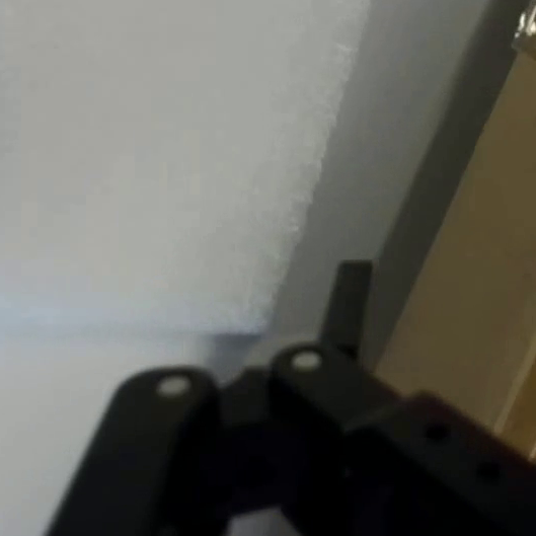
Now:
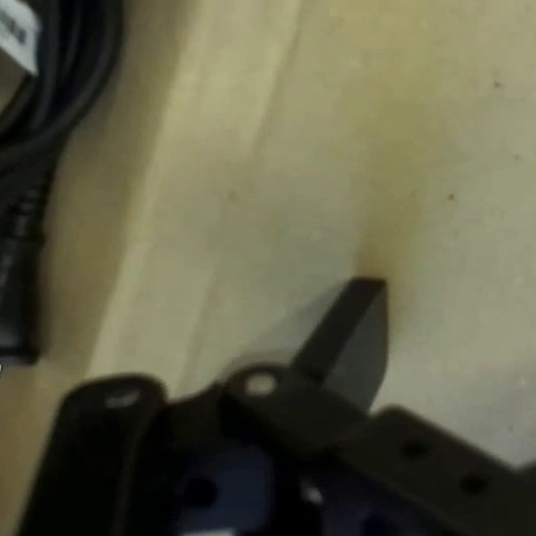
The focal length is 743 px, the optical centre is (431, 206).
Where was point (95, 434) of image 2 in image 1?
on the gripper
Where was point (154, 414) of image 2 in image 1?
on the gripper
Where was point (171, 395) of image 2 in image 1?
on the gripper
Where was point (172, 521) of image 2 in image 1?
on the gripper
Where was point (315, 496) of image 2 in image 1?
on the gripper
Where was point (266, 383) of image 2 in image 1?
on the gripper
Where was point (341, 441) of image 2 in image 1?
on the gripper
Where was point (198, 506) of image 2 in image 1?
on the gripper
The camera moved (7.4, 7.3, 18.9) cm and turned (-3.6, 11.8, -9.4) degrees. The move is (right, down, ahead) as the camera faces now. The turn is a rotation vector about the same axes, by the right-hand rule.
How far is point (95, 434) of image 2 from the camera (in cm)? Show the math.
In image 1: it moves with the camera, so can't triangulate
Depth by eye: about 9.6 cm
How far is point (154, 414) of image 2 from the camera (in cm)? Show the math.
In image 1: it moves with the camera, so can't triangulate
Depth by eye: about 10.0 cm
